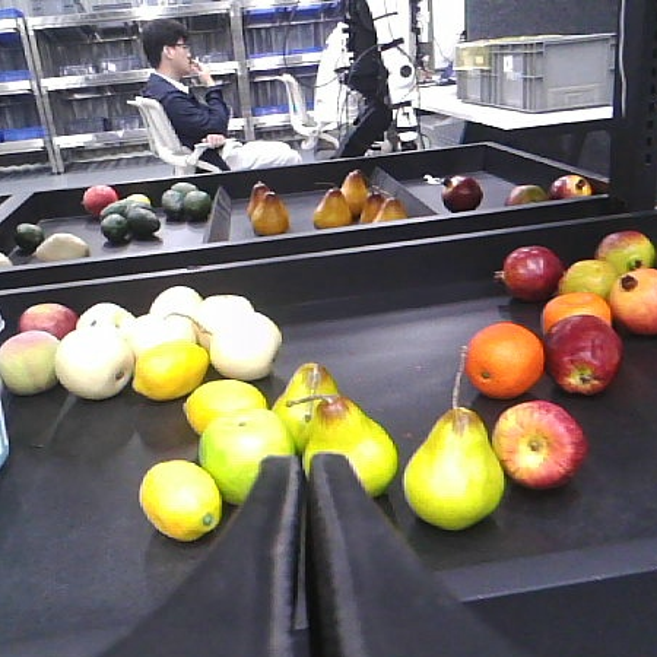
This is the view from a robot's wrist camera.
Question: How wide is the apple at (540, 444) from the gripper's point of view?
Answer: about 6.7 cm

